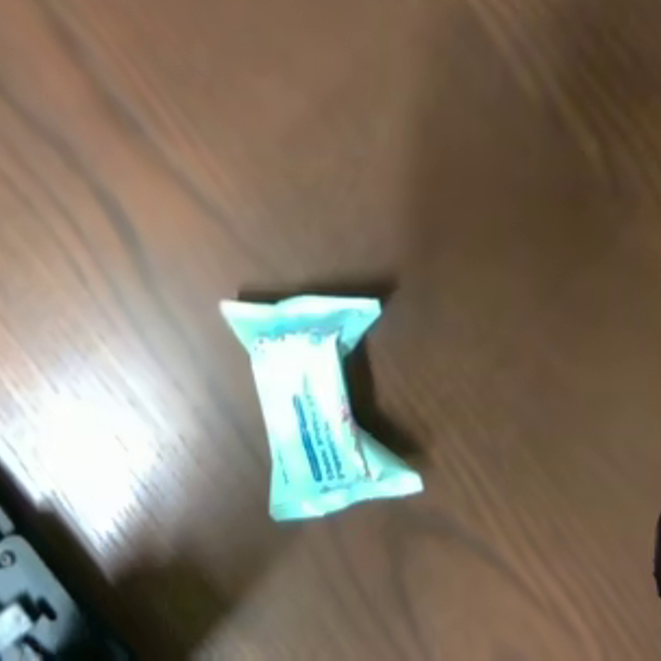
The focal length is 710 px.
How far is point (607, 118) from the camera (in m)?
0.411
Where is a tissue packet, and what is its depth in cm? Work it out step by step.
Location: (340, 472)
Edge pixels: (297, 296), (348, 506)
Apparent size = √((348 - 297)² + (506 - 296)²) = 216 px
Actual size ≈ 11.9 cm
Distance from the camera = focal length · actual size / apparent size = 710 · 11.9 / 216 = 39.1 cm
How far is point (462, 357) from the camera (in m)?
0.411
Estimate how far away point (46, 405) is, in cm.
42.2
